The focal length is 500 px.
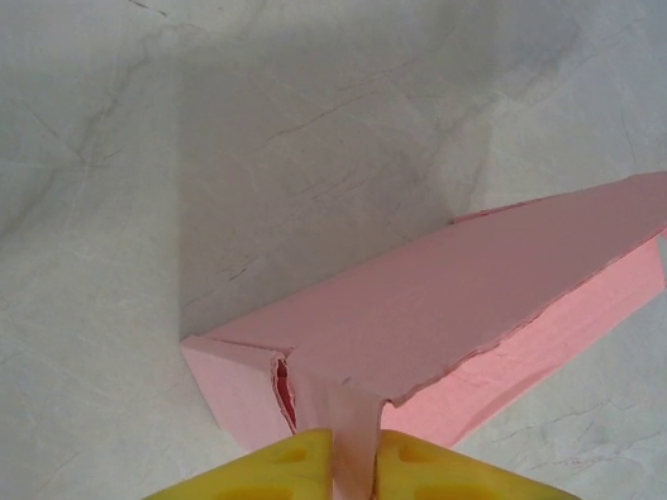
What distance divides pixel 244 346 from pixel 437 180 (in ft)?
0.53

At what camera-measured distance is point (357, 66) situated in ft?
0.81

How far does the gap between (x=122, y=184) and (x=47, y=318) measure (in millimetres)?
56

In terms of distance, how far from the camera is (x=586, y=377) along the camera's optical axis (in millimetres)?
307

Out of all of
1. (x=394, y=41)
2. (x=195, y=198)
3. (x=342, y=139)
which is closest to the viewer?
(x=195, y=198)

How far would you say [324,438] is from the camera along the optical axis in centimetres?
8.3

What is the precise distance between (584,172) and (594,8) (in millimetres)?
120

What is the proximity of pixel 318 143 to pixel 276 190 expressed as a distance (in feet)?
0.10

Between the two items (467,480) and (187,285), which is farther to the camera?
(187,285)

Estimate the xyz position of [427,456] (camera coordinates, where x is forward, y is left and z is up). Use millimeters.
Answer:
(77, -15, -32)

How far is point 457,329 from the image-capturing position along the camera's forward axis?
0.10 m

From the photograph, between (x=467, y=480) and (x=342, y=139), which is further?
(x=342, y=139)

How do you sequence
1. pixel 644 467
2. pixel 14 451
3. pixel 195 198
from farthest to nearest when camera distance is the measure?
pixel 644 467
pixel 195 198
pixel 14 451

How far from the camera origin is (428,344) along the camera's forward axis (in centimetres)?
9.6

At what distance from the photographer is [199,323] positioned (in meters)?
0.20

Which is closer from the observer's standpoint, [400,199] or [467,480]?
[467,480]

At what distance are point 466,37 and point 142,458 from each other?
267mm

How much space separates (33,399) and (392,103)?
20.3cm

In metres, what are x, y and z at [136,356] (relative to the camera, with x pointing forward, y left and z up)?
(0.188, 0.075, -0.040)

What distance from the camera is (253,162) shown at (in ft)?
0.71

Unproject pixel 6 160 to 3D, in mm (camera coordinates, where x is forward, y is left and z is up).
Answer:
(176, 114, 31)

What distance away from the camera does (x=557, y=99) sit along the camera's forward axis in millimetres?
317

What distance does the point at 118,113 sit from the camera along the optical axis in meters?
0.19
